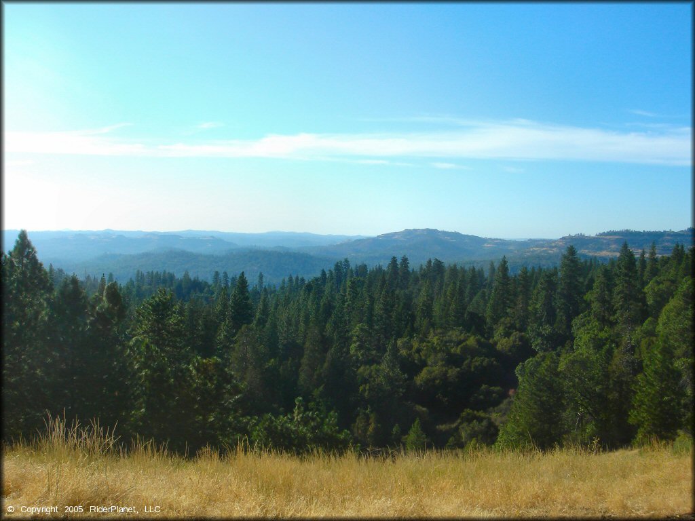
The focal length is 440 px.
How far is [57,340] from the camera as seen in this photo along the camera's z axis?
17.4 meters

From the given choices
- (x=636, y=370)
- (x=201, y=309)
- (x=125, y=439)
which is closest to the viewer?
(x=125, y=439)

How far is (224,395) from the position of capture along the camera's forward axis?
19172 millimetres

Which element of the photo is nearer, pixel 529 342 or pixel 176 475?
pixel 176 475

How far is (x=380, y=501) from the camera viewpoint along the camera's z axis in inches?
196

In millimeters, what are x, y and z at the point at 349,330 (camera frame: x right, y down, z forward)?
(224, 9283, 58375)

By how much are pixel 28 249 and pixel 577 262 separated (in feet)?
186

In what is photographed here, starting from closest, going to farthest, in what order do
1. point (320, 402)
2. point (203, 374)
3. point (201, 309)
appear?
point (203, 374) < point (320, 402) < point (201, 309)

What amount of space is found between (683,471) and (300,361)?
147 feet

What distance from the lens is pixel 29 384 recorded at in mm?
16234

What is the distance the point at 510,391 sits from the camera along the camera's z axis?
151 feet

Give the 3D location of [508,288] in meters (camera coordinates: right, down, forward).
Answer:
(23.47, 4.10, 64.31)

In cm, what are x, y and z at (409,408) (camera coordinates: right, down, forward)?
(598, 1420, 4250)

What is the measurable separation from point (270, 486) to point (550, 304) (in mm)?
56789

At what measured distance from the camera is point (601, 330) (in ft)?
136

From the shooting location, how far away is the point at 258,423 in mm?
20719

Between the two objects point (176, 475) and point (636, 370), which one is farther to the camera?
point (636, 370)

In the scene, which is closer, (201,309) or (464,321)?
(201,309)

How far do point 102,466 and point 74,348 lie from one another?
14.0 meters

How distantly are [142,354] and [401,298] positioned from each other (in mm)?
50488

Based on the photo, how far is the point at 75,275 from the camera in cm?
2038

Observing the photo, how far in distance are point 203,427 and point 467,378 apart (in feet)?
114

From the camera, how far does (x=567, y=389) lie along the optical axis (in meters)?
25.4
